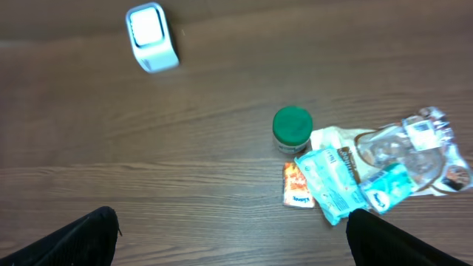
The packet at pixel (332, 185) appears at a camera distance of 16 inches.
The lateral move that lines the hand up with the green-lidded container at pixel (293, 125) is 4 inches to the right.
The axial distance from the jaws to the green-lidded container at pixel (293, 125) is 11 inches.
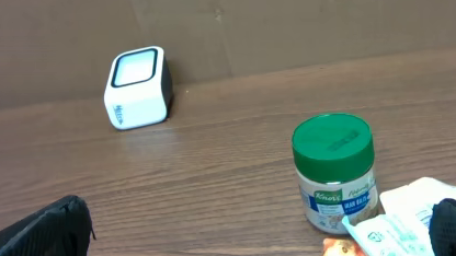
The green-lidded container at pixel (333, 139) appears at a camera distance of 11 inches.
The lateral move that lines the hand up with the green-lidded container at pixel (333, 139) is 2 inches to the right.
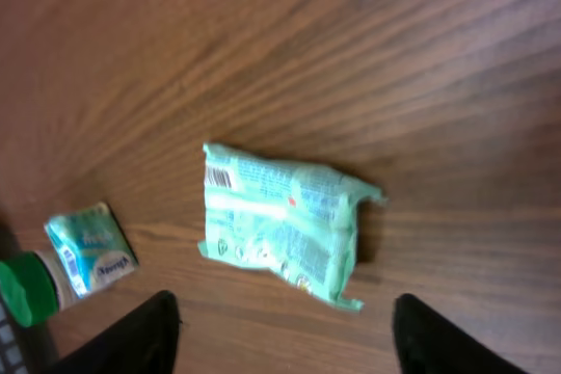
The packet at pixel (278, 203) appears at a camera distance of 7 inches.
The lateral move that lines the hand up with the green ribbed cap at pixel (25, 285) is 9 inches to the left.
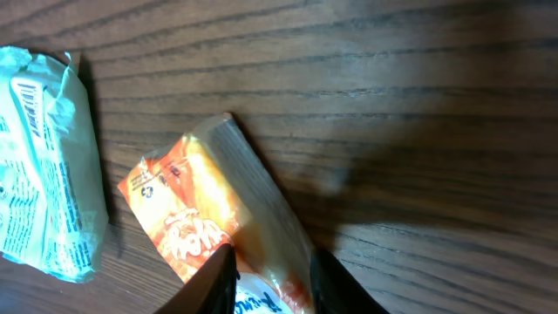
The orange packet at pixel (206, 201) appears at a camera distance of 4 inches.
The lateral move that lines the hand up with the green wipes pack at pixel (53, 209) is 5 inches to the left.
